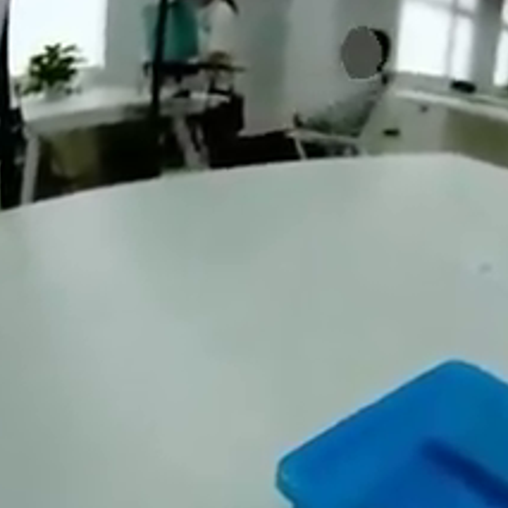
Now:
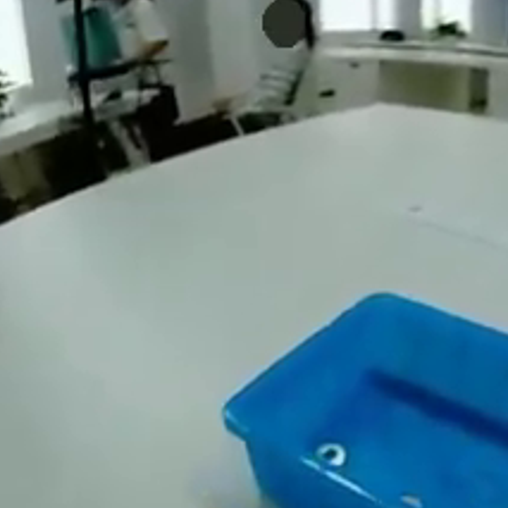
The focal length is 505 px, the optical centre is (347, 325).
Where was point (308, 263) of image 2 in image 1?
[370, 308]
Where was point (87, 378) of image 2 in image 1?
[116, 386]
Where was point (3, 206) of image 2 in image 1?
[54, 180]
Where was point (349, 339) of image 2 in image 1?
[419, 406]
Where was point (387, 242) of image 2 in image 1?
[453, 300]
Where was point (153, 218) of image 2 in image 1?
[211, 226]
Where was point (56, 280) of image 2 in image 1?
[98, 270]
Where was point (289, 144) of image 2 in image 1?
[357, 177]
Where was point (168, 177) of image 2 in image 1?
[229, 187]
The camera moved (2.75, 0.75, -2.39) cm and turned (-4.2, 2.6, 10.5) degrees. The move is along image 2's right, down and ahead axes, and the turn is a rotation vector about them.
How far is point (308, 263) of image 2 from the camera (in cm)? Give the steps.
Match in image 1: (370, 308)
Lens distortion: small
Corrected for the turn = (370, 308) rotated by (4.2, -2.6, -10.5) degrees = (340, 269)
Shift in x = 340 − 308 = 32 px
Pixels from centre = 340 − 347 = -7 px
Depth = (focal length × move right − pixels from centre × move ahead) / shift = (505 × 2.75 − (-7) × (-2.39)) / 32 = (1388.75 − 16.73) / 32 = 1372.02 / 32 = 42.9 cm
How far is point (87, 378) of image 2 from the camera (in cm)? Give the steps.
Match in image 1: (116, 386)
Lens distortion: too large to triangulate
Estimated depth ≈ 30.5 cm
